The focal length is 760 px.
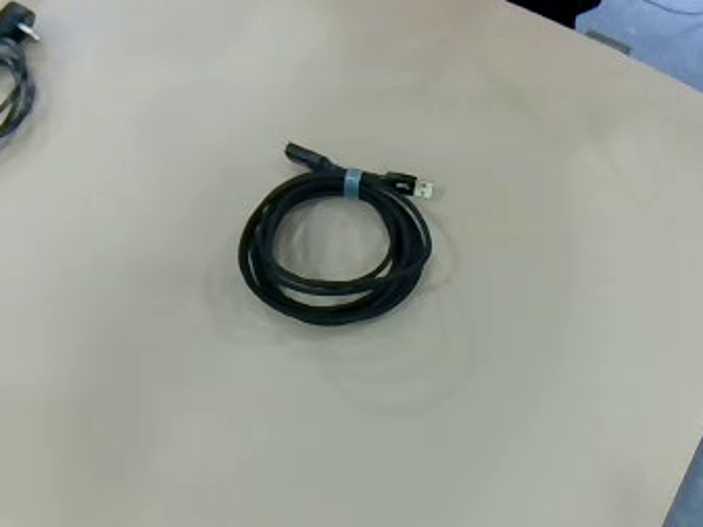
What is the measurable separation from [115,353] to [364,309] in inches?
7.02

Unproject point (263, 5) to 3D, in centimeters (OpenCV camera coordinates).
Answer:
(-7.9, -22.8, 64.0)

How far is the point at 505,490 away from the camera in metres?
0.454

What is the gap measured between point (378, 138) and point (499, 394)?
0.216 meters

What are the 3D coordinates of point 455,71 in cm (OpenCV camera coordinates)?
(8.1, -15.6, 59.3)

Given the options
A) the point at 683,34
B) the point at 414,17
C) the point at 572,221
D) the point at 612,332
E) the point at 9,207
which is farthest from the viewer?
the point at 683,34

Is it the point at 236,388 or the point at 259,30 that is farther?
the point at 259,30

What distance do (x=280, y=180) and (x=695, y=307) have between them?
1.035 ft

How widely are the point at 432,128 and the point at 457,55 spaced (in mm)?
77

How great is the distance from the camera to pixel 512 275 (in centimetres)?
51.6

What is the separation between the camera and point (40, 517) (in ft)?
1.534

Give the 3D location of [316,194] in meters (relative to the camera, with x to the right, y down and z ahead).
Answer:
(-0.026, -0.050, 0.543)

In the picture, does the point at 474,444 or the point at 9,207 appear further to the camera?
the point at 9,207

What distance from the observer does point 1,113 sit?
60.4 cm

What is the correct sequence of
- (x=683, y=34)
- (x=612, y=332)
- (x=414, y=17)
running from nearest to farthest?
(x=612, y=332), (x=414, y=17), (x=683, y=34)

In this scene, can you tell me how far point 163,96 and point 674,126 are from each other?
413 mm

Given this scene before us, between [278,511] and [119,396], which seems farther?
[119,396]

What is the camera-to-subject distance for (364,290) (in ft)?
1.652

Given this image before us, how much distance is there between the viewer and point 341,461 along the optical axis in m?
0.470

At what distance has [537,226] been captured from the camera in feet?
1.741

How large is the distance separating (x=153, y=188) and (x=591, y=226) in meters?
0.328

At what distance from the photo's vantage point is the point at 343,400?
487 millimetres

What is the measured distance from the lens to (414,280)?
0.503 m
